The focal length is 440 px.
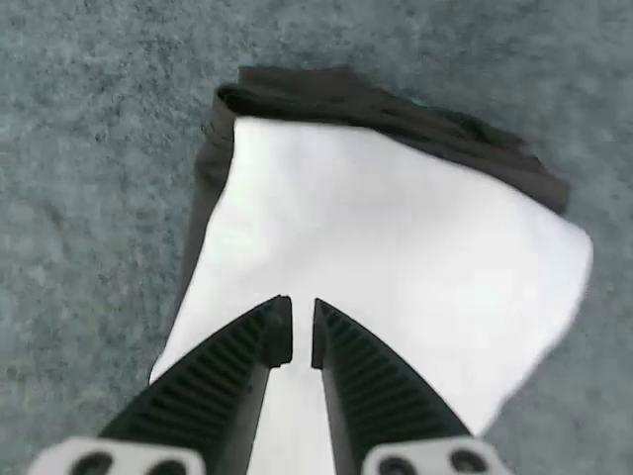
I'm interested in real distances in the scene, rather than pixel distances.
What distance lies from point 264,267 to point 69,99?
12.1 cm

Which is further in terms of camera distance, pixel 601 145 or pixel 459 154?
pixel 601 145

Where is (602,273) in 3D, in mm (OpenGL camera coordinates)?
(163, -21, -263)

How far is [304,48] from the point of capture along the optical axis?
0.216 metres

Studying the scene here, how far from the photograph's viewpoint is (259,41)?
212mm

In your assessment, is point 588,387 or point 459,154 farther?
point 588,387

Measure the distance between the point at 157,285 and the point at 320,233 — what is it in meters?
0.098

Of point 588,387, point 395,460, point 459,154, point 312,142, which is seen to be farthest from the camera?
point 588,387

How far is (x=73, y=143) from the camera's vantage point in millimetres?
206

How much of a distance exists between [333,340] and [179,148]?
0.141m

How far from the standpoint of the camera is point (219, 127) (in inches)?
6.56

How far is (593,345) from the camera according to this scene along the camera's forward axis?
0.270 metres

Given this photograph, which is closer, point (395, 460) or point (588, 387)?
point (395, 460)

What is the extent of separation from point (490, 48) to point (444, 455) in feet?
0.708

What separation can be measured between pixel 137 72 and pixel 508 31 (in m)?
0.185

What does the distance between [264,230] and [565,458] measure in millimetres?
250

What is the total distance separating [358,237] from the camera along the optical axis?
18.0cm

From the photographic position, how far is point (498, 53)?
23.2cm

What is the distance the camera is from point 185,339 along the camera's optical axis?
0.169m

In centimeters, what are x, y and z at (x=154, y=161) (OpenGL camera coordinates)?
(-8.1, 3.6, -21.2)

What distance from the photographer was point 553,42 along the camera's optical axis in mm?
236

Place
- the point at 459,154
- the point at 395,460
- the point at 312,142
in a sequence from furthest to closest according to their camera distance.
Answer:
the point at 459,154 → the point at 312,142 → the point at 395,460

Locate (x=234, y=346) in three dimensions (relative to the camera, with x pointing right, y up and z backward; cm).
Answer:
(-2.2, -2.6, -10.7)
